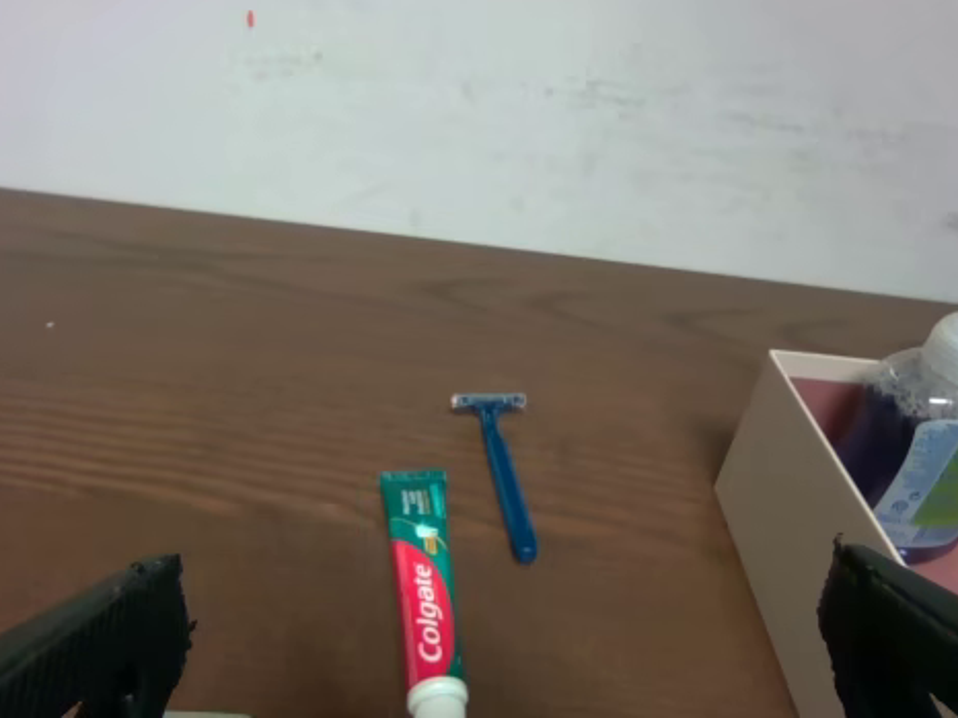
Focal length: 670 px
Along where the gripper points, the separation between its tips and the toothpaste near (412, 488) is 19.2 centimeters.
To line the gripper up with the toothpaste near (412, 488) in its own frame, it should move 3.9 centimeters left and 13.2 centimeters down.
